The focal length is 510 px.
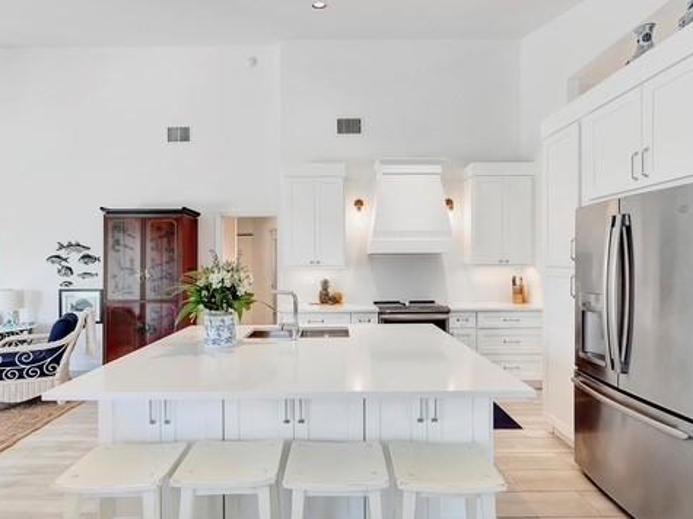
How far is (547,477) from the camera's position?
3214 millimetres

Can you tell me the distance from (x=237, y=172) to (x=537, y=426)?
4.24 meters

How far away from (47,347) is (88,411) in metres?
0.75

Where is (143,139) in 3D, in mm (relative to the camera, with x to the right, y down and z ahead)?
(-2462, -1460, 6108)

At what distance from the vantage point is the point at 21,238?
609cm

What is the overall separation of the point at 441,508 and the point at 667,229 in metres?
1.65

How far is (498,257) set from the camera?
5.64 meters

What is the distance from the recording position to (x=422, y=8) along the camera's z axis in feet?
16.4

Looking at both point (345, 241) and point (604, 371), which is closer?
point (604, 371)

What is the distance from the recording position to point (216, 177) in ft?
20.1

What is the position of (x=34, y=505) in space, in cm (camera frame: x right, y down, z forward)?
(-175, 138, 280)

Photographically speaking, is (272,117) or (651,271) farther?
(272,117)

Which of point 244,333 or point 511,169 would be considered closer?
point 244,333

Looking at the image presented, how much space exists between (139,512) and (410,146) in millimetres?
4628

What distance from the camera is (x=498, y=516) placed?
2698mm

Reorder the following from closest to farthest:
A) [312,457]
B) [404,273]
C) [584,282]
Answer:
[312,457] < [584,282] < [404,273]

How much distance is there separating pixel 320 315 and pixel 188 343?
2.39 m

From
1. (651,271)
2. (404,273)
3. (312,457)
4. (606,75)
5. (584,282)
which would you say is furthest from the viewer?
(404,273)

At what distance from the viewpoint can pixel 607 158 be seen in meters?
3.09

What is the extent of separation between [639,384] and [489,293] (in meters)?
3.38

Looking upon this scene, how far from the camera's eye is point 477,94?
5.88 meters

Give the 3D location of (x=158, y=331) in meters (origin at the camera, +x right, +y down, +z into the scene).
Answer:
(-2.08, 0.80, 5.55)

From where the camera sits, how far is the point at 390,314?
5.23 m
